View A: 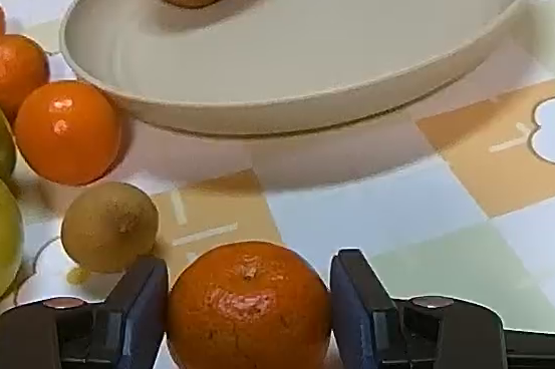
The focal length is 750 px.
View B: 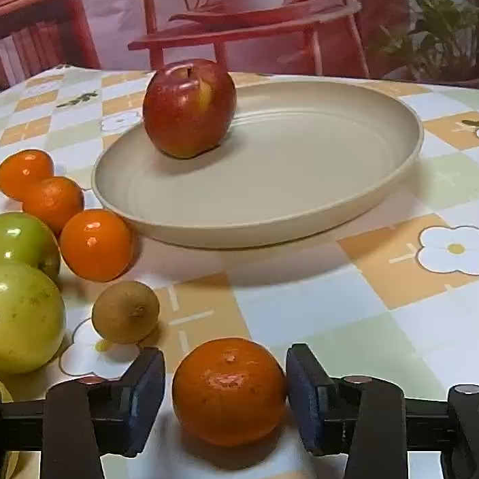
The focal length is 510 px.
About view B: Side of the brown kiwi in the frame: left.
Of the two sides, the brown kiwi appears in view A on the left.
